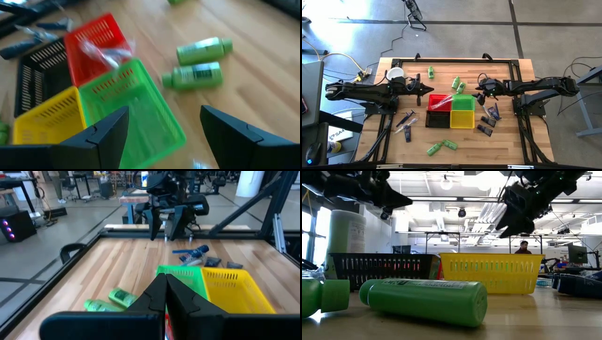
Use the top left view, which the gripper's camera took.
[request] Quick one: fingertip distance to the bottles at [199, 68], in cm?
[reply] 16.4 cm
